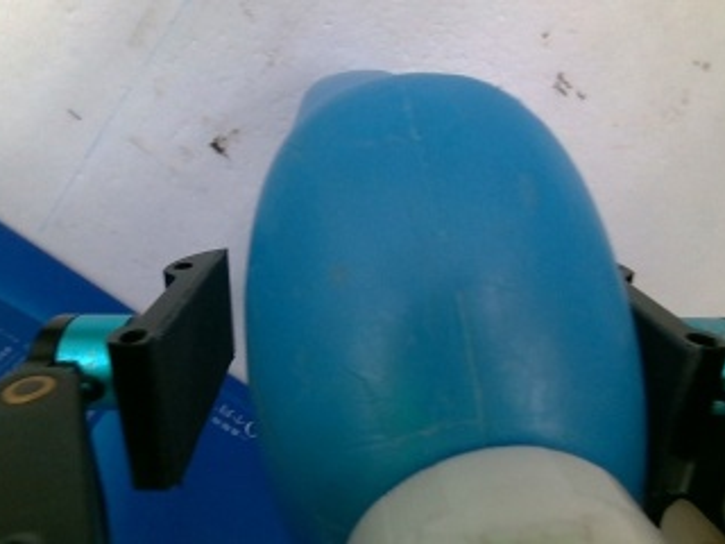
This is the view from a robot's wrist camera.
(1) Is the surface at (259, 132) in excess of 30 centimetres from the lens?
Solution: no
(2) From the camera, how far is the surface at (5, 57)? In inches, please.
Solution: 7.4
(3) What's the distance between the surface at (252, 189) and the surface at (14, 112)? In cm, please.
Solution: 10.1
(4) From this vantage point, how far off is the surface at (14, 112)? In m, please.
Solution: 0.196
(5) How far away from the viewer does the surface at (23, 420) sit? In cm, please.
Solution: 5.8
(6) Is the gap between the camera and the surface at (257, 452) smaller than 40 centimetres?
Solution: yes
